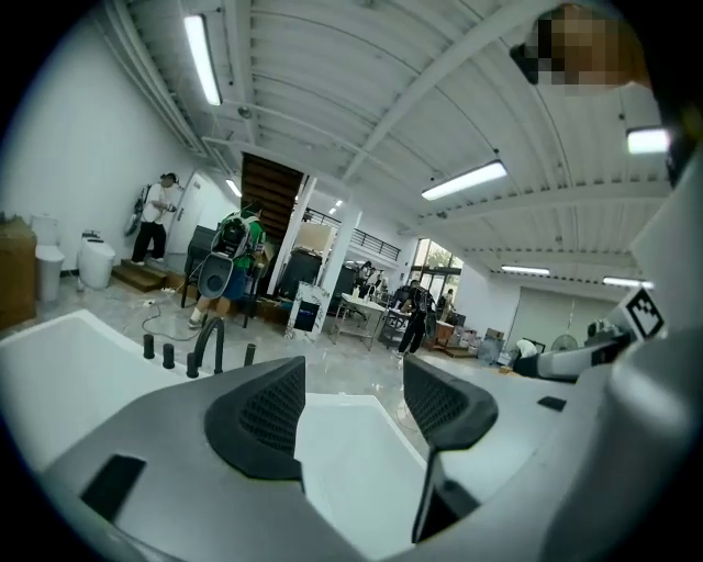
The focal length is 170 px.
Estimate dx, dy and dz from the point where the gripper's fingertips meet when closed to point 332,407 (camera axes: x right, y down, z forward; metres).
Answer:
(-0.104, 0.484, 0.473)

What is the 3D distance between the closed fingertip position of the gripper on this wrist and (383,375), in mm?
2351

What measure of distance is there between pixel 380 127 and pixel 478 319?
6.306 meters

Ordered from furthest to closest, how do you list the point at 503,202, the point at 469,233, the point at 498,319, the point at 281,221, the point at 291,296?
the point at 498,319, the point at 281,221, the point at 469,233, the point at 291,296, the point at 503,202

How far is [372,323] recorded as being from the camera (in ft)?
11.817

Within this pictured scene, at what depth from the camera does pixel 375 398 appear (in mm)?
711

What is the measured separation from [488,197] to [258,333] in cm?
388.7

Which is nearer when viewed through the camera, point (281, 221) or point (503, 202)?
point (503, 202)

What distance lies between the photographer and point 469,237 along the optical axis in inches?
136.99

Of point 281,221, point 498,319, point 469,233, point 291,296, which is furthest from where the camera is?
point 498,319

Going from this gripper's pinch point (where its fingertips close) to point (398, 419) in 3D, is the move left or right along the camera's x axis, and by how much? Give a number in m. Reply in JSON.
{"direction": "right", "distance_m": 0.392}

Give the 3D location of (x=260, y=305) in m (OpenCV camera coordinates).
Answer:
(-1.534, 0.443, 2.466)

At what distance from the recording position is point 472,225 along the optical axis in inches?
115.94

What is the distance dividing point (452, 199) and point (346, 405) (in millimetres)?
3141

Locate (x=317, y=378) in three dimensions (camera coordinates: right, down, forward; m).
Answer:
(-0.397, 1.062, 1.586)

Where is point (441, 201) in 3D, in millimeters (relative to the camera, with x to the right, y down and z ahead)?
(1546, -1398, 2651)

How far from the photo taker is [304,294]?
2288mm

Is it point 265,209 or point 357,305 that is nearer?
point 357,305

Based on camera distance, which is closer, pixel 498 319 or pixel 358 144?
pixel 358 144

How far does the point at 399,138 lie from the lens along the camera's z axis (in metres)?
1.665

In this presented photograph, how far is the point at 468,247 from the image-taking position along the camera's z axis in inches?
159.03

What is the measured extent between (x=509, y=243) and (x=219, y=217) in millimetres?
7910

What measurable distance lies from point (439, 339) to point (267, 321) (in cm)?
414.1

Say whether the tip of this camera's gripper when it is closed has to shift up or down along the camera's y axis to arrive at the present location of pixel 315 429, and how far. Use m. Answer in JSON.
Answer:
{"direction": "down", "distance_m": 0.470}

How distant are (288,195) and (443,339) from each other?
519.7cm

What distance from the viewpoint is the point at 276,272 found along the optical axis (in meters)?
2.762

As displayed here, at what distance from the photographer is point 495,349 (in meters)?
3.955
